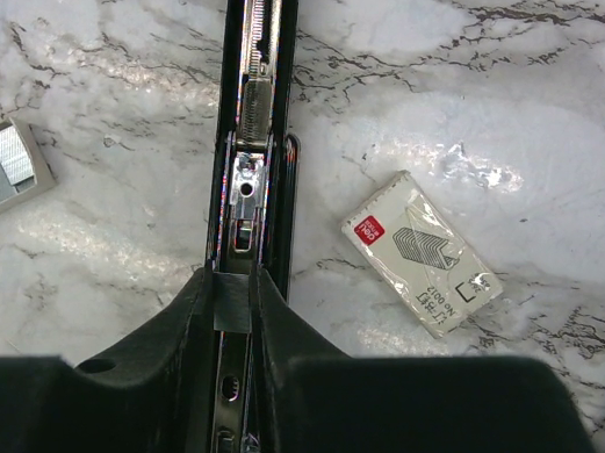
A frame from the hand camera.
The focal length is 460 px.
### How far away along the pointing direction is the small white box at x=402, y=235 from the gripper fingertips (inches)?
0.7 inches ahead.

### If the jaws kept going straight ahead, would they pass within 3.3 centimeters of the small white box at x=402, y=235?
No.

